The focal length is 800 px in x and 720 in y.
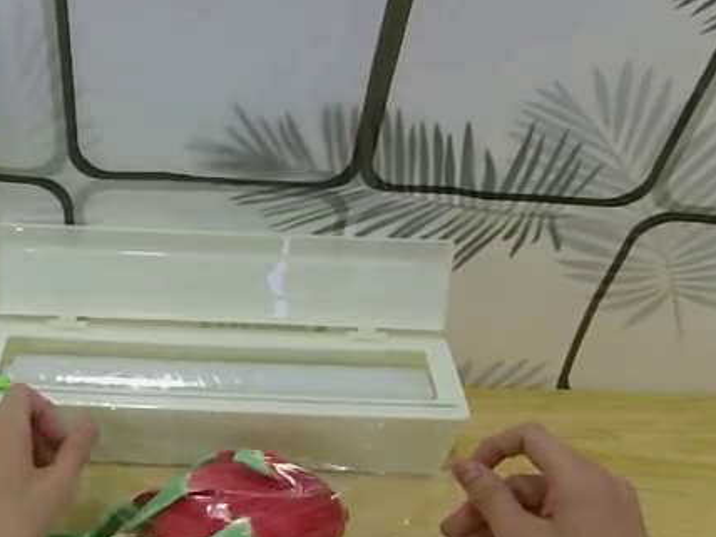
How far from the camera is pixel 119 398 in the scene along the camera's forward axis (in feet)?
1.66

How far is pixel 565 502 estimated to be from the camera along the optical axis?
16.09 inches

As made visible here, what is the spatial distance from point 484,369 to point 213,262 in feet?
0.81

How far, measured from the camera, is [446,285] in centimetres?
60.8

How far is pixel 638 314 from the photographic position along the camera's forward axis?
663mm

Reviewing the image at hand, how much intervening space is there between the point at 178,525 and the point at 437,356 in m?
0.25

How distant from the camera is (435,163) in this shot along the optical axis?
56.5cm

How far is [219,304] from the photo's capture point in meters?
0.58

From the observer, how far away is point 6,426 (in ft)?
1.36

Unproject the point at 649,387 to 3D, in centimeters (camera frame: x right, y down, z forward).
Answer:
(23.4, 11.1, 71.4)

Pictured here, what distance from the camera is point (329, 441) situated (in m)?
0.55

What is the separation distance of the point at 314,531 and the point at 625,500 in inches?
6.23

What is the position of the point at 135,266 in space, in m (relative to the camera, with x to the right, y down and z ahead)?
(-0.161, -0.002, 0.570)

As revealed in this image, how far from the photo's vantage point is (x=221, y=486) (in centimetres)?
43.9

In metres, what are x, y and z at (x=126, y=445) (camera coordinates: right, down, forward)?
(-0.145, 0.125, 0.487)
